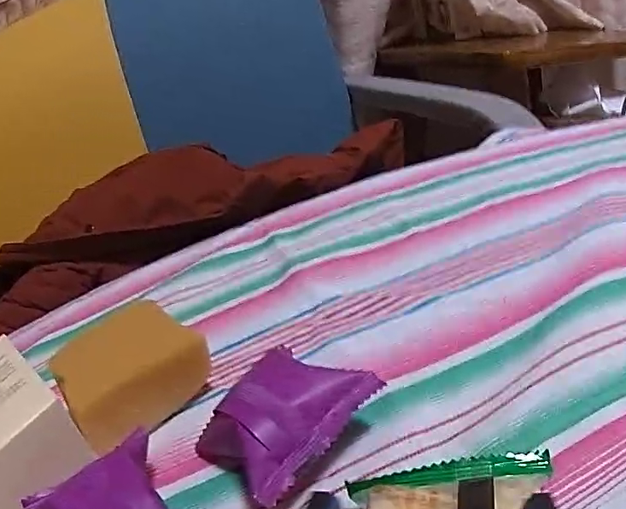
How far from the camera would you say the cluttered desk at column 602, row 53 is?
0.862 meters
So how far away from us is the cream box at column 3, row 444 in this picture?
0.153 meters
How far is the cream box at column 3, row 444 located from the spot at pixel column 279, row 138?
0.835 meters
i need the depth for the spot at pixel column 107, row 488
0.148 meters
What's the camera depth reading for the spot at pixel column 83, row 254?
0.486 meters
